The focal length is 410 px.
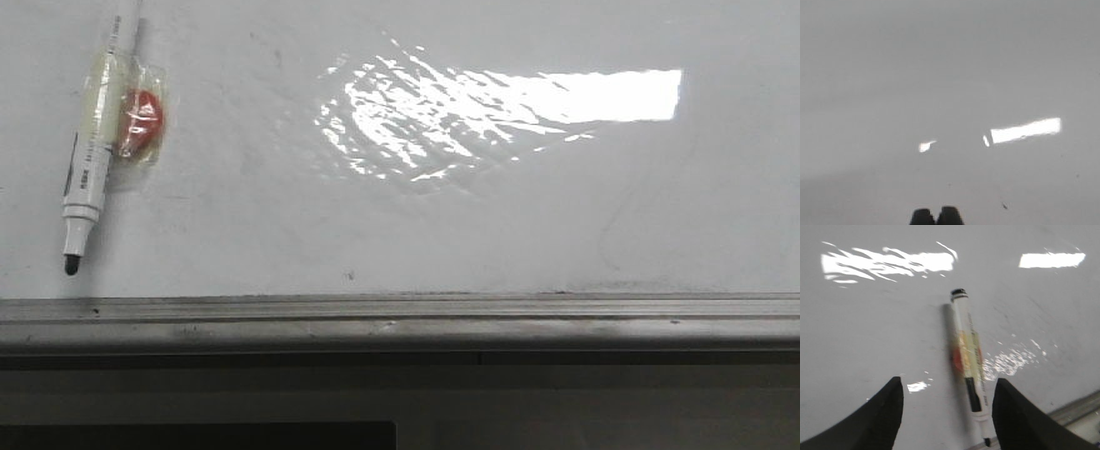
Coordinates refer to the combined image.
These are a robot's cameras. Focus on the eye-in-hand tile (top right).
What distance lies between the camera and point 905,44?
19.7 centimetres

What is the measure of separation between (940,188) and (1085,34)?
100 millimetres

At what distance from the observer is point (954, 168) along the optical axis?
0.658ft

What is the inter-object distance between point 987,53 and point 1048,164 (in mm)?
61

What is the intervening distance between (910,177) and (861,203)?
0.028m

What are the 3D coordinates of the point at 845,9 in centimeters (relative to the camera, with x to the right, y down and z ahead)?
(-4.9, -4.9, 19.6)

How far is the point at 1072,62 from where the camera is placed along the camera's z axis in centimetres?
19.7

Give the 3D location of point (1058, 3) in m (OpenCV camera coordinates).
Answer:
(0.050, -0.051, 0.195)

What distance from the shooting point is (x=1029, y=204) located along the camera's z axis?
19.9 cm

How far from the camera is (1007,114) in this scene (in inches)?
7.84

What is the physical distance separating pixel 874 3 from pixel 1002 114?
0.081 metres

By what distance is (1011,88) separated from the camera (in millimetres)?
198

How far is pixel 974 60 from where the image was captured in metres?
0.197

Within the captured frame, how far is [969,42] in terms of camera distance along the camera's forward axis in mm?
196
